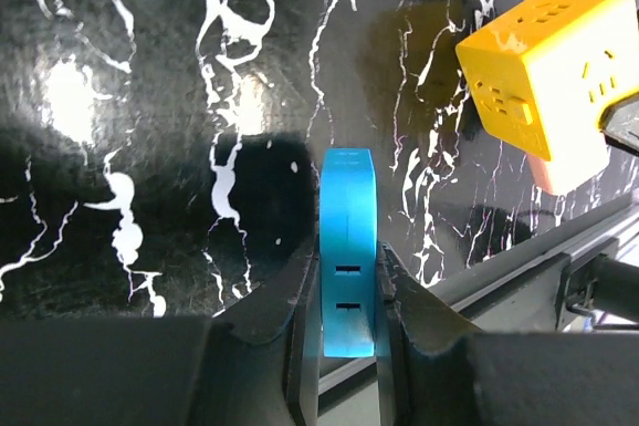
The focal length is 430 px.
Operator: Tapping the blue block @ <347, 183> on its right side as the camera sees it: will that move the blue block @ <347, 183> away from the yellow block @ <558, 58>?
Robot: yes
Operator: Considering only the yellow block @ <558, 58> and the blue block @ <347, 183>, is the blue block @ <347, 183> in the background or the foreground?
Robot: the foreground
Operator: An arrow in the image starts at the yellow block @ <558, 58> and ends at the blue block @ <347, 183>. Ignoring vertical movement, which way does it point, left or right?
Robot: left
